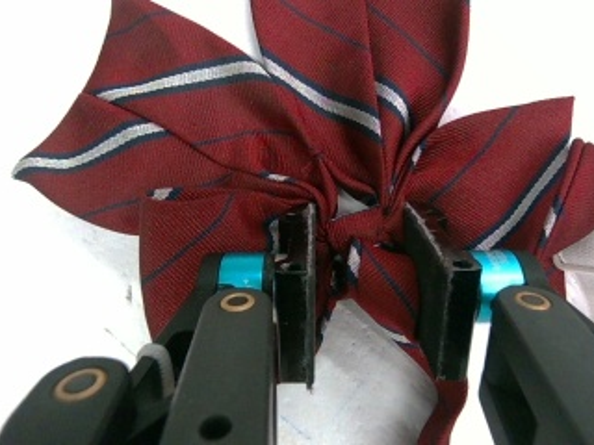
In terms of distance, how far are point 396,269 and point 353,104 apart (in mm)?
40

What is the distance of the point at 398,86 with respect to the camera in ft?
0.316

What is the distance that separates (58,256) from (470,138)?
12.1cm

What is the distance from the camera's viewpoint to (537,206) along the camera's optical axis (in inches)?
3.62

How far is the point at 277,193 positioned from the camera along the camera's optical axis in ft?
0.319

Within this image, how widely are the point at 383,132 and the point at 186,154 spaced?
4.7 centimetres

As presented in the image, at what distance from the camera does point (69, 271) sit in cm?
12.3

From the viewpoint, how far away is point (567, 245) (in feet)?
0.293

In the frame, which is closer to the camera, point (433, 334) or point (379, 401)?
point (433, 334)

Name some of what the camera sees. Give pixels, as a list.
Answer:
- striped bow tie (333, 139)

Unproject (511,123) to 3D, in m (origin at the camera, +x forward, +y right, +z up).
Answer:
(0.093, 0.051, 0.024)

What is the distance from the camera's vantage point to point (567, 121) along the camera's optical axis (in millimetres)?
102

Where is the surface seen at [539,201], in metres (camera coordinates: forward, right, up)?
(0.092, 0.057, 0.005)

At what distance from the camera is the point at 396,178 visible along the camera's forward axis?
0.321 feet

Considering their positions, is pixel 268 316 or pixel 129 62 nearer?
pixel 268 316

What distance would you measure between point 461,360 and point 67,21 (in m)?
0.145

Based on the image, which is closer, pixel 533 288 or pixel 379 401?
pixel 533 288

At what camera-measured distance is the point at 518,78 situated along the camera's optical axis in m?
0.116
